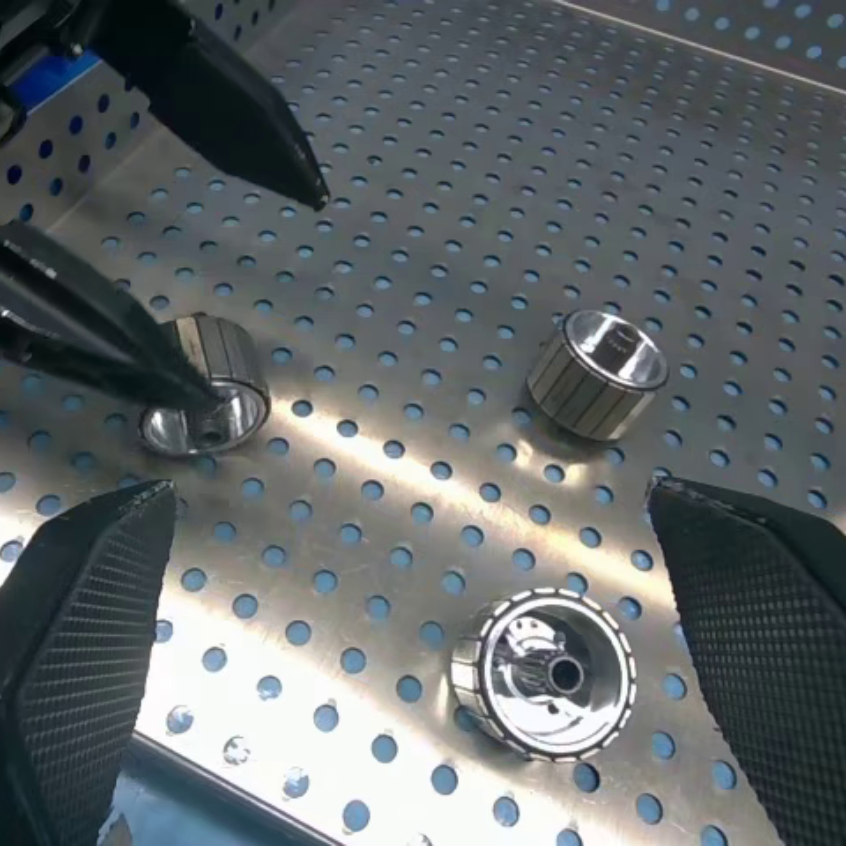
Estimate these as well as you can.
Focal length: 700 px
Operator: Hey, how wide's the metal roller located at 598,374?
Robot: Close to 3.4 cm.
